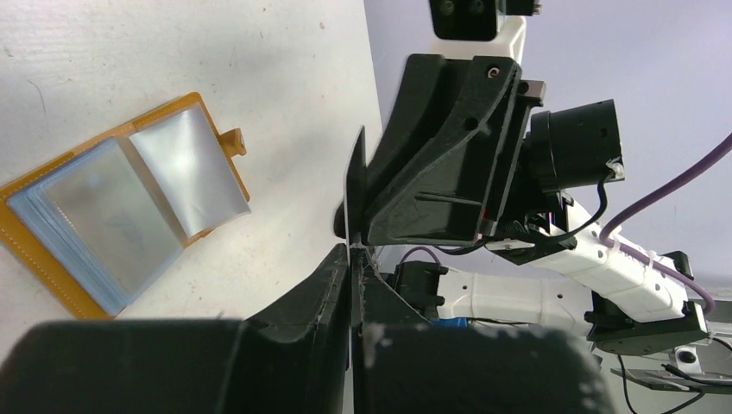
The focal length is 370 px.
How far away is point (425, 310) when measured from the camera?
20.65 inches

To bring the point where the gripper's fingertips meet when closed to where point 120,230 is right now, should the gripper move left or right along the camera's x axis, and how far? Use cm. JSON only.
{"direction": "left", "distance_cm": 15.4}

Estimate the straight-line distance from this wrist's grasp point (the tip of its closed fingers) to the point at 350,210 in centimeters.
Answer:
1.8

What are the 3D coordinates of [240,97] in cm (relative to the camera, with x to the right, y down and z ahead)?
(-12.2, -11.3, 36.7)

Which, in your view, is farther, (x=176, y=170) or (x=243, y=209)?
(x=243, y=209)

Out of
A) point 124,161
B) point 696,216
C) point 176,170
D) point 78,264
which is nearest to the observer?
point 78,264

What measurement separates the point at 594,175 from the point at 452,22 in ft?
0.455

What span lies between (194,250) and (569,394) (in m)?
0.331

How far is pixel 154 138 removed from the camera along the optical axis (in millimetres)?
263

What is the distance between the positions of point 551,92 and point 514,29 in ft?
1.613

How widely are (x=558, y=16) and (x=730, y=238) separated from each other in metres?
0.488

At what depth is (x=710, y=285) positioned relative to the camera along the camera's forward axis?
68.8 cm

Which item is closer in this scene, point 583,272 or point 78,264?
point 78,264

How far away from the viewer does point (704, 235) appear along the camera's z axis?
655mm

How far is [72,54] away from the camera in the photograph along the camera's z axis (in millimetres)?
228

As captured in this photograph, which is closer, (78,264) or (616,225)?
(78,264)

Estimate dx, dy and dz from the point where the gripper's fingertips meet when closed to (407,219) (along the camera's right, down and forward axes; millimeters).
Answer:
(26, -13, 29)

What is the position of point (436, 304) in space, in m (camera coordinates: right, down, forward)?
(0.100, 0.128, 0.518)

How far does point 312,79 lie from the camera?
497mm

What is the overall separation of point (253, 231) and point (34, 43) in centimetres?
22.5

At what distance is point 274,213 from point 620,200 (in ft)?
2.039

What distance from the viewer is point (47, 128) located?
216 mm

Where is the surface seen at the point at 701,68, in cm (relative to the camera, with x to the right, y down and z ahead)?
(50.1, -21.3, 54.8)

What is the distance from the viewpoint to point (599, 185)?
0.857ft

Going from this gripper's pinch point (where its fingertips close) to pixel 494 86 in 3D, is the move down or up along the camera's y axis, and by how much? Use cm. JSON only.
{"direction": "up", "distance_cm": 8.0}

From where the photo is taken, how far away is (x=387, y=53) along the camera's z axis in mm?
703

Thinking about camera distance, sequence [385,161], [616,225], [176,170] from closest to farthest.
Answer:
1. [385,161]
2. [176,170]
3. [616,225]
